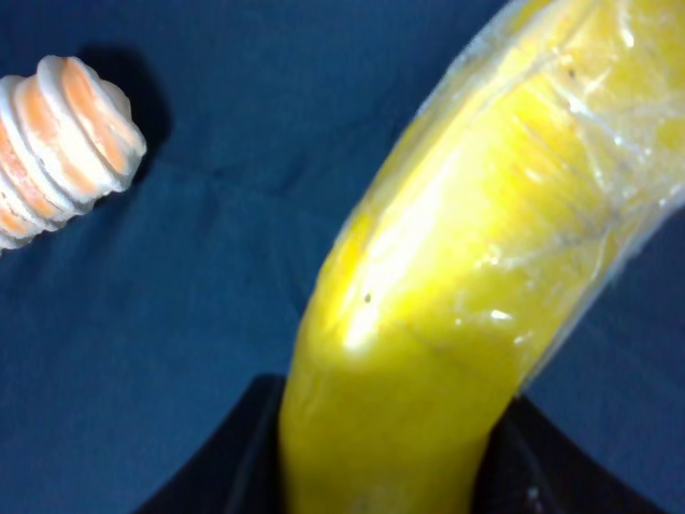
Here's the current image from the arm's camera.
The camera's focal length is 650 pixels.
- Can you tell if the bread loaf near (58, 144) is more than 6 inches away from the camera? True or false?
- true
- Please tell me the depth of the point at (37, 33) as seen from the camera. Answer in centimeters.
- Approximately 30.4 centimeters.
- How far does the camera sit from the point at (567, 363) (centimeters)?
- That's 29.5 centimeters.
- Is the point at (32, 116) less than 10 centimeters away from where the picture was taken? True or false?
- false
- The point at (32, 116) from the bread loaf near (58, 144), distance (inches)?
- I get 0.5 inches.
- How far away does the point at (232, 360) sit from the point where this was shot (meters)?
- Depth: 0.307 meters.
